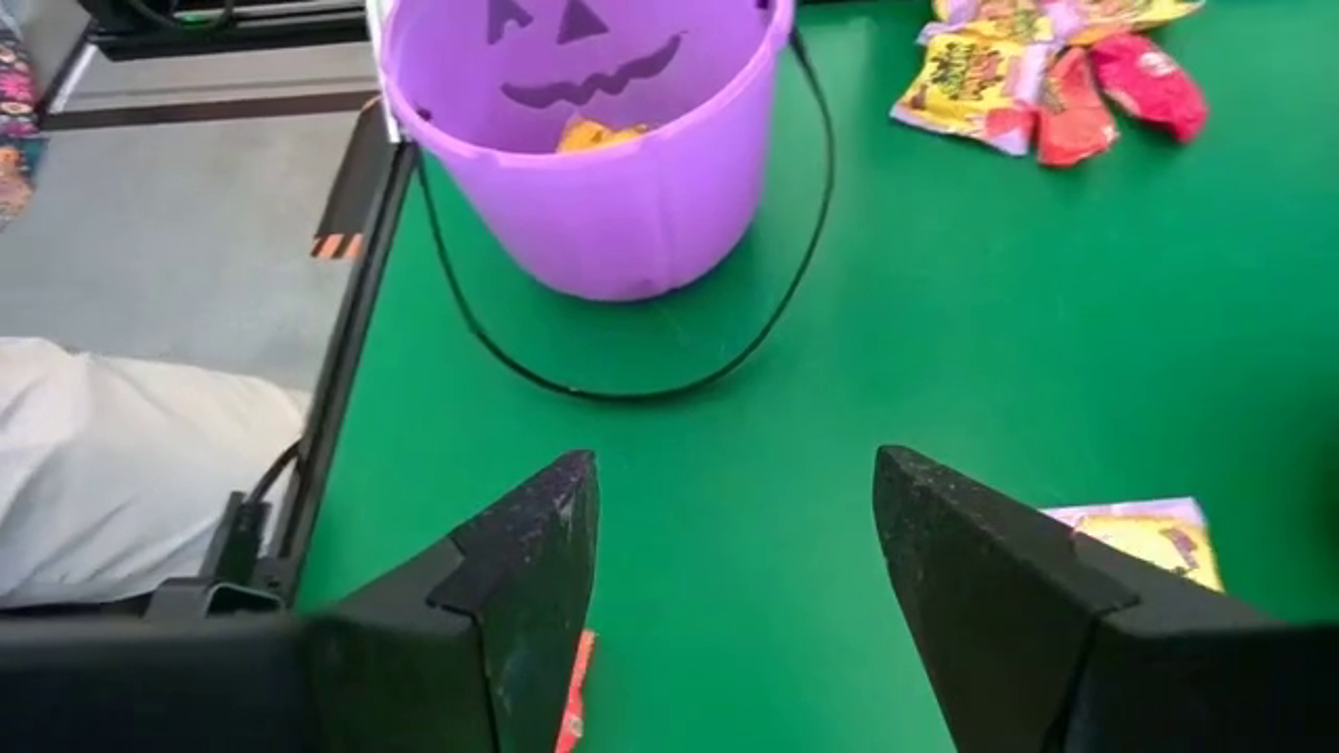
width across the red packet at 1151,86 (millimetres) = 34
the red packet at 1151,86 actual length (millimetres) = 74
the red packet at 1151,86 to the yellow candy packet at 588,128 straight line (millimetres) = 319
